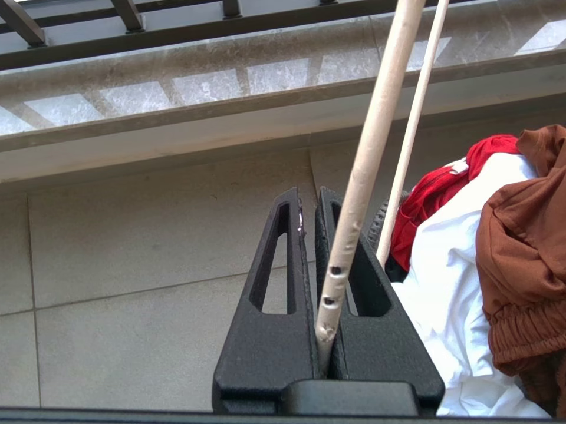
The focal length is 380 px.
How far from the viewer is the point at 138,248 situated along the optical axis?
77.3cm

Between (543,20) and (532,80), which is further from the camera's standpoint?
(532,80)

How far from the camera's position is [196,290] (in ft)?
2.502

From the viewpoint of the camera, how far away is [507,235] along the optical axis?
339 mm

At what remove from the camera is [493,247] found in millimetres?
336

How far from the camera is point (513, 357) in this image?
1.107 feet

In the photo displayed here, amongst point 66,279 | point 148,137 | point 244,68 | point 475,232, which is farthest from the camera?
point 66,279

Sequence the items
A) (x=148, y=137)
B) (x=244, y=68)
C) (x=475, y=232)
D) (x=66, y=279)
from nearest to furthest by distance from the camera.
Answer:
(x=475, y=232), (x=244, y=68), (x=148, y=137), (x=66, y=279)

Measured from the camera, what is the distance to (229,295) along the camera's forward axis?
763 millimetres

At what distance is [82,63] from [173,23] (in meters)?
0.157

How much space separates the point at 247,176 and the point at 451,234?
49.1 centimetres

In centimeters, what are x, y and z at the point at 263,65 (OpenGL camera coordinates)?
(-2.8, 21.1, -55.3)

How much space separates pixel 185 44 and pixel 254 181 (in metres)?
0.315

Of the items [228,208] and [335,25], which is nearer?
[335,25]

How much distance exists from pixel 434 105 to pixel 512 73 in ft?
0.422

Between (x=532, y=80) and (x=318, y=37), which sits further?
(x=532, y=80)

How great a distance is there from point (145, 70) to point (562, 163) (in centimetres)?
52.1

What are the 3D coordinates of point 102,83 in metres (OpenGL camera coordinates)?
(-0.257, 0.182, -0.542)

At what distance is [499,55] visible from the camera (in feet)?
1.852

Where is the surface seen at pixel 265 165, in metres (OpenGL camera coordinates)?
(-0.037, 0.098, -0.806)

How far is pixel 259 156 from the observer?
0.806 meters

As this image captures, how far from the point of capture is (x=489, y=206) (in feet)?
1.127

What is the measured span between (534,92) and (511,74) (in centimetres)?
14.8
